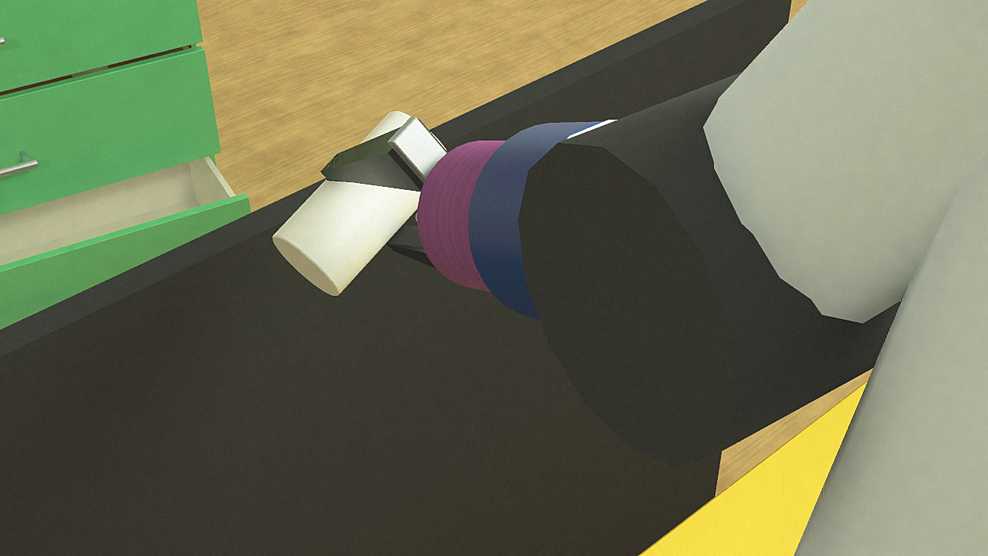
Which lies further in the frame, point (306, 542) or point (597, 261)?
point (306, 542)

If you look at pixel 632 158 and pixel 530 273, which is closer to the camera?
pixel 632 158

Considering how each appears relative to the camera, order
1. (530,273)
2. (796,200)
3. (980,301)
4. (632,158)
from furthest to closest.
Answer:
(530,273) > (632,158) > (796,200) > (980,301)

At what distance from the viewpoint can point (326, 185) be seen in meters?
0.603

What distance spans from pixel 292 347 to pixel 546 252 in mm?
469

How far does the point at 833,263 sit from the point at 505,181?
151 millimetres

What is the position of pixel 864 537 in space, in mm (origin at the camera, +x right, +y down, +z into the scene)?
(92, 65, 323)

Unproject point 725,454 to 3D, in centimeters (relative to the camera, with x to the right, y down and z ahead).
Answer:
(31.7, 24.1, 177.2)

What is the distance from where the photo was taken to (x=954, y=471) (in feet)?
0.938

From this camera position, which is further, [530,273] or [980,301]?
[530,273]

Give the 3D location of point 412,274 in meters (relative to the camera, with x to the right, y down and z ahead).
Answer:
(-0.054, -0.002, 0.864)

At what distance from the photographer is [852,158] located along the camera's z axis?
0.278m

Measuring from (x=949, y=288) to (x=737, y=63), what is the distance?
0.761 metres

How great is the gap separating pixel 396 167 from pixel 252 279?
280 mm

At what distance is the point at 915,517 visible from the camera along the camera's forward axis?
0.303 metres

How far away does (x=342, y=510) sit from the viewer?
36.92 inches

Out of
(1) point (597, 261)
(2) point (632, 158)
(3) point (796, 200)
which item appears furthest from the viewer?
(1) point (597, 261)

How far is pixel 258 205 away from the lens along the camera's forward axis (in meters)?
2.227

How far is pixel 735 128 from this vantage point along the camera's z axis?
1.032 ft

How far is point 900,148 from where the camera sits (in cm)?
26.7

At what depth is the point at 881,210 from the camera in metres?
0.282

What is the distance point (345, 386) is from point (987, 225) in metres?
0.653

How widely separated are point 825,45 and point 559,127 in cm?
17.0
